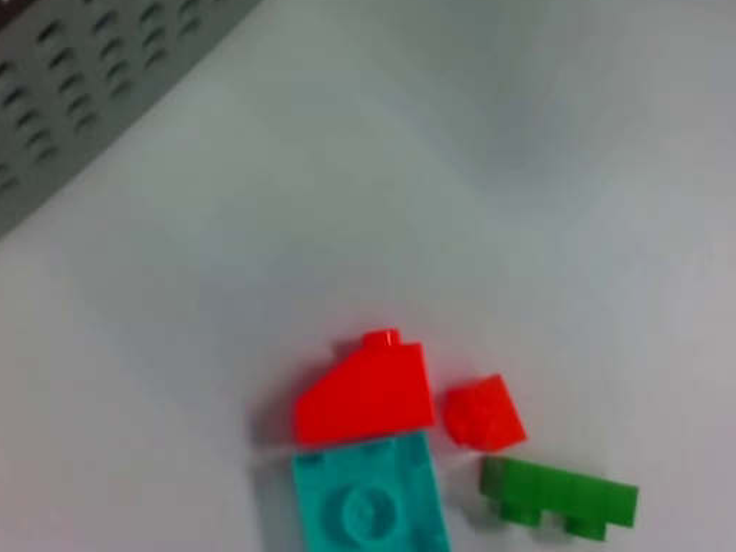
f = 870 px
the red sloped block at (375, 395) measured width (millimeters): 19
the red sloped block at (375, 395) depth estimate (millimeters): 201
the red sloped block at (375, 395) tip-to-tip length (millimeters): 30
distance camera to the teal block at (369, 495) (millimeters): 200
